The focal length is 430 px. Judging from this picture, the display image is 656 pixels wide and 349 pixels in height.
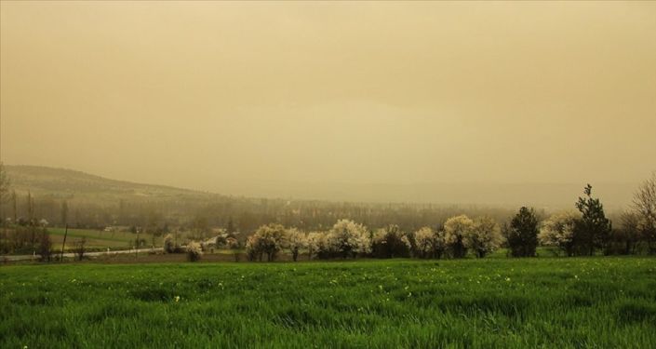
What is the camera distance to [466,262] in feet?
93.0

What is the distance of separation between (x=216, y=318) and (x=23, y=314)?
373 centimetres

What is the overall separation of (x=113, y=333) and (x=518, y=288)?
7872 mm

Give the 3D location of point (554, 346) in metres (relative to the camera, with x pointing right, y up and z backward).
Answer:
(2.48, -1.89, -4.73)

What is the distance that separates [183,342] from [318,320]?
2134 millimetres

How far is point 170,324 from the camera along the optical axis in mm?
6309

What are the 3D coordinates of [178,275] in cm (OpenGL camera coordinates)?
(-739, -496, -2128)

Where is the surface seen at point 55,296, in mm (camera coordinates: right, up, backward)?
(-6595, -2949, -10438)

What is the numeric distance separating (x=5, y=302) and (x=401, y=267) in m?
19.6

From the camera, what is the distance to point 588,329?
5.36m

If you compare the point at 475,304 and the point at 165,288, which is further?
the point at 165,288

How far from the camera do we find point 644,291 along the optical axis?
8.59 m

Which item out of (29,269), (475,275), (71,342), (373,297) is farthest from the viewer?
(29,269)

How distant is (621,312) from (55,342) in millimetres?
8178

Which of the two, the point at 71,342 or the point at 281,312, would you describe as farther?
the point at 281,312

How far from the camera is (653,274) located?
1310 cm

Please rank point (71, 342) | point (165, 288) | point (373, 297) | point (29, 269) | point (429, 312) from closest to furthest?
point (71, 342) → point (429, 312) → point (373, 297) → point (165, 288) → point (29, 269)

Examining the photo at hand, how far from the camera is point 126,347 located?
5.15 metres

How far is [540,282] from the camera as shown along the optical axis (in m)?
11.2

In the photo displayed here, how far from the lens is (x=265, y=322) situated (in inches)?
243

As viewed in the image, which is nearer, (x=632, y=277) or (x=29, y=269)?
(x=632, y=277)

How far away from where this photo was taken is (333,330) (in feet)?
18.6

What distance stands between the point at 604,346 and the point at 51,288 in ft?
46.7
